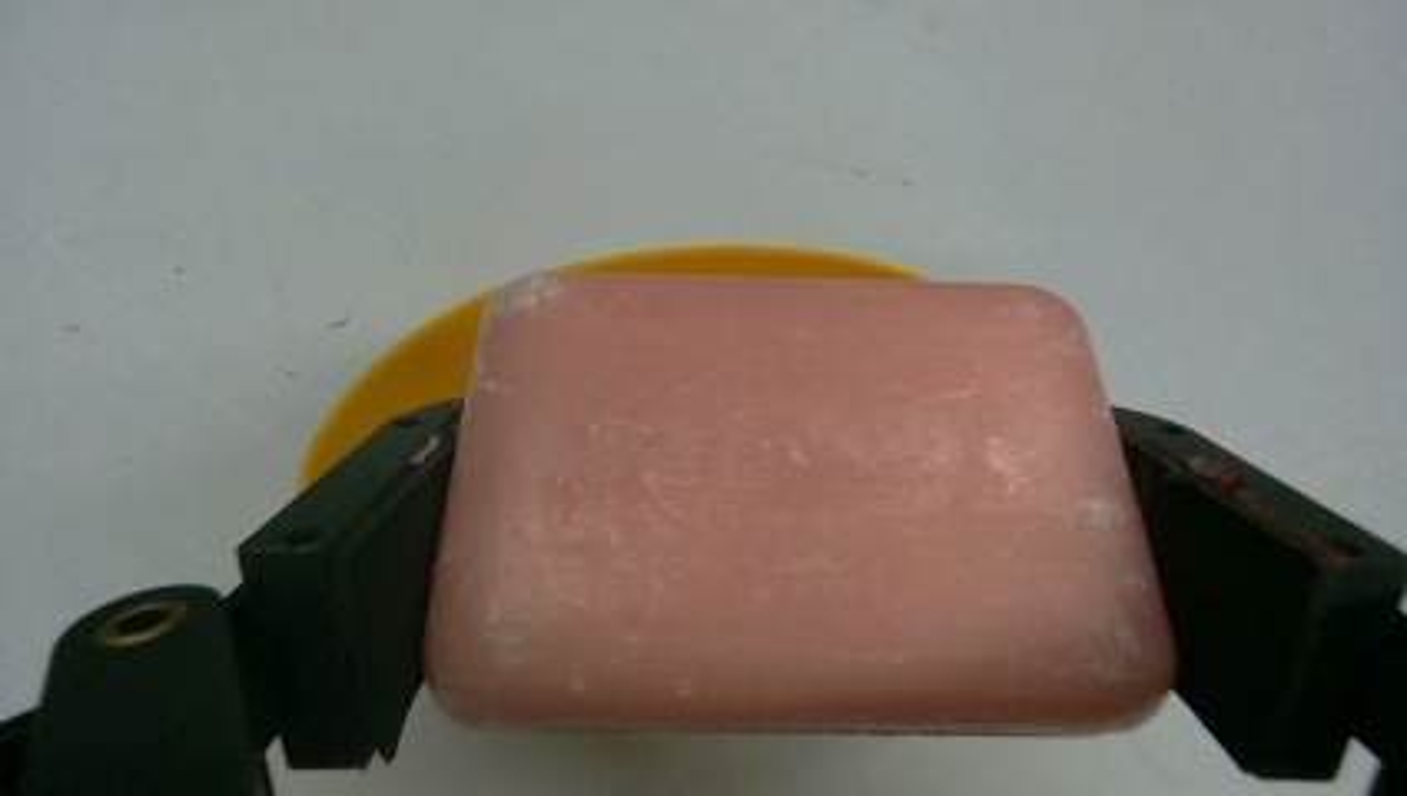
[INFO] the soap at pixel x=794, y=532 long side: 7 centimetres
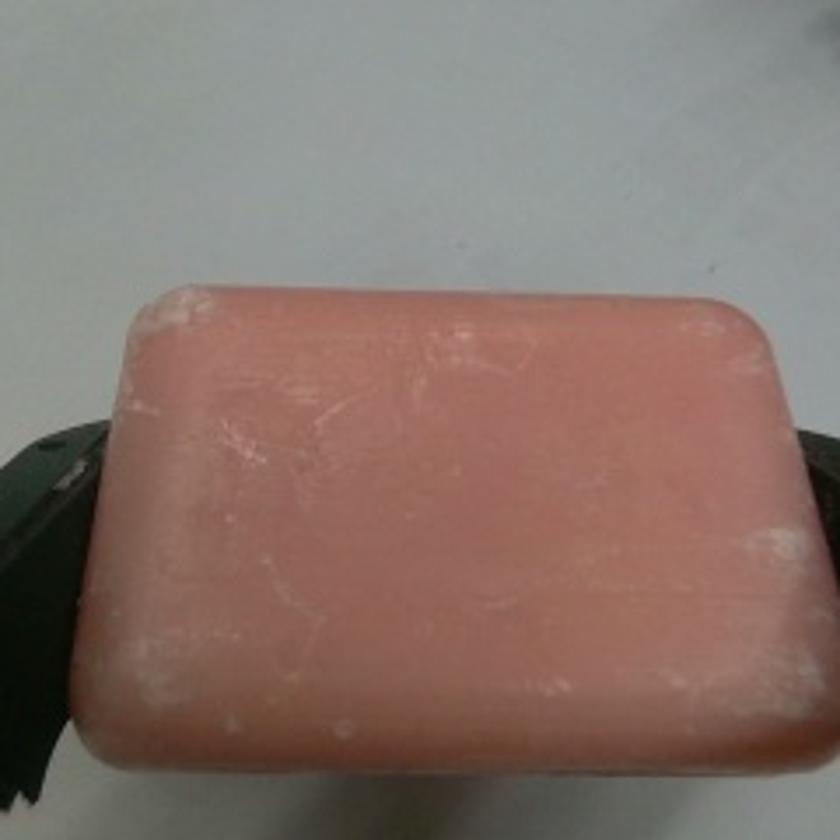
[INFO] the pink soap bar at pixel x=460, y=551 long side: 7 centimetres
